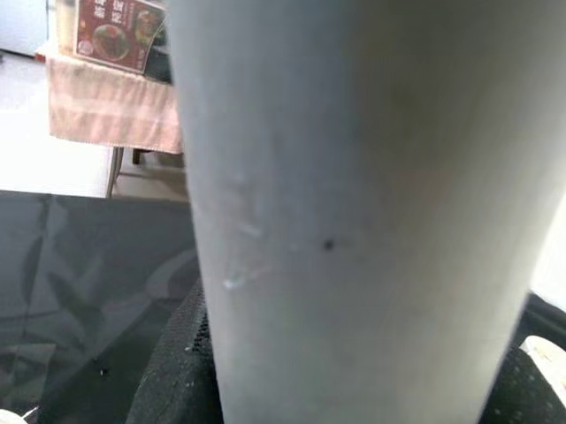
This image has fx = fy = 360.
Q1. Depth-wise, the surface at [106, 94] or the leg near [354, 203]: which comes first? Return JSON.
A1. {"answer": "leg near [354, 203]"}

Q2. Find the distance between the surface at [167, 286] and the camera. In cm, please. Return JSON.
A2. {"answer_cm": 33.6}

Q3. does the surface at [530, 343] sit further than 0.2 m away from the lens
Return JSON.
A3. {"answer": true}

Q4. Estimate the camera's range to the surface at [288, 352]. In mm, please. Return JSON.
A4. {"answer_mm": 57}

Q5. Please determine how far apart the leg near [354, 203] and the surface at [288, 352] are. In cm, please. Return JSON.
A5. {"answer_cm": 2.7}

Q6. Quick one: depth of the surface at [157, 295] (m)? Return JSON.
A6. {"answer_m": 0.323}

